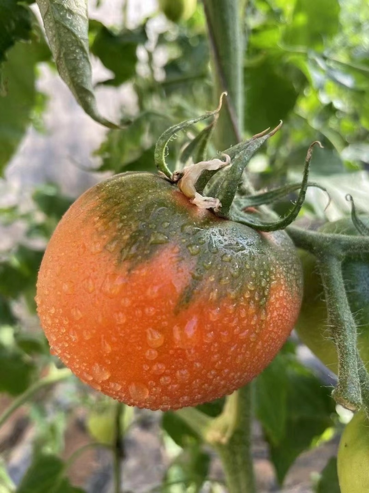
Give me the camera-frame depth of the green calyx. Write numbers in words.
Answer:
seventeen centimetres
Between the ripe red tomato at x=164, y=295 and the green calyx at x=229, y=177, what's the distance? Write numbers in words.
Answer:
three centimetres
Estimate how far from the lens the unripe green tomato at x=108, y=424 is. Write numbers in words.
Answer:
forty-five centimetres
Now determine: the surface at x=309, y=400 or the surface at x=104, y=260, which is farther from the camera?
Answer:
the surface at x=309, y=400
